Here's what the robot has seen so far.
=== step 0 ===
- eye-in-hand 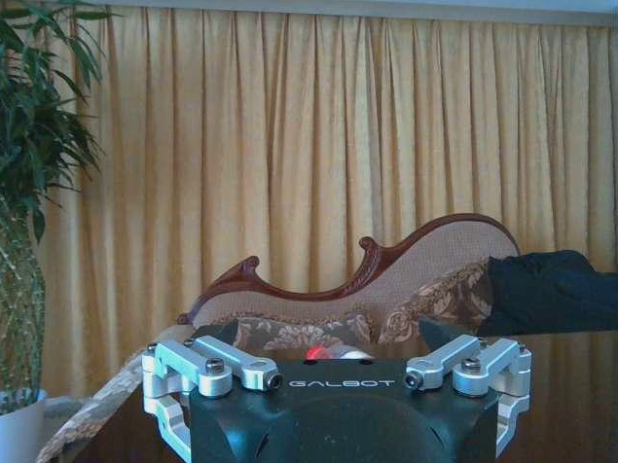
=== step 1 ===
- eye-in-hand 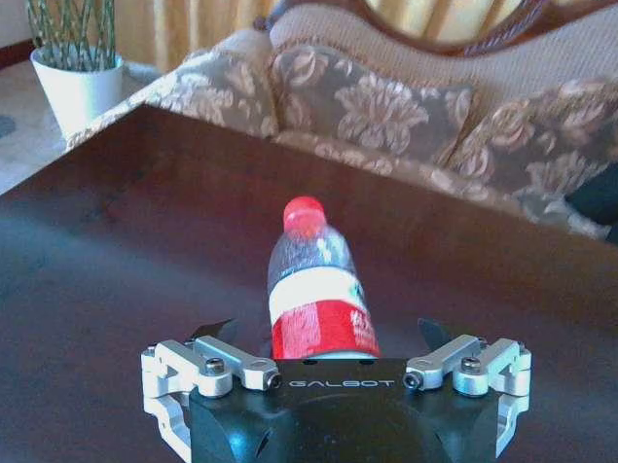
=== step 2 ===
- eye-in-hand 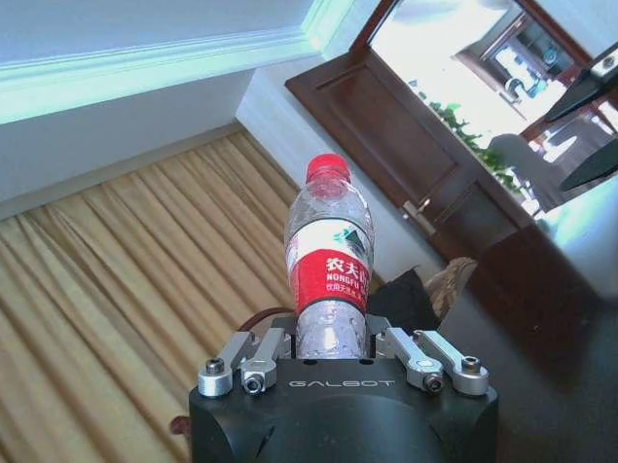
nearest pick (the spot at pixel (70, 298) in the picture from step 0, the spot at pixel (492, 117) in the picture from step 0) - the spot at pixel (70, 298) in the picture from step 0
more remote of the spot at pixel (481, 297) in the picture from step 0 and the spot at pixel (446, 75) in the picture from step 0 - the spot at pixel (446, 75) in the picture from step 0
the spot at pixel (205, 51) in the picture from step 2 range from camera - 2.2 m
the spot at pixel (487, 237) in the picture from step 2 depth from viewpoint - 2.3 m
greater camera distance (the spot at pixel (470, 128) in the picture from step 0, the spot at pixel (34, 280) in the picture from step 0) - the spot at pixel (470, 128) in the picture from step 0
